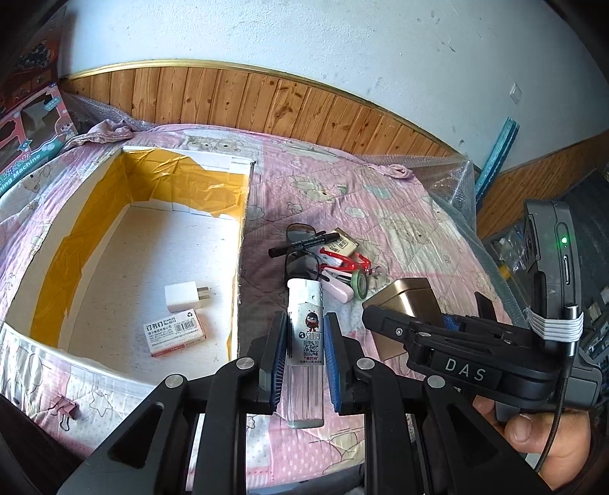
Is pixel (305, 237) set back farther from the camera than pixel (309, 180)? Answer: No
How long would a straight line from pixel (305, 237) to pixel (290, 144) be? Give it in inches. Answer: 17.8
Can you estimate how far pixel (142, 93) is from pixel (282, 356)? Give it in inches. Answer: 31.7
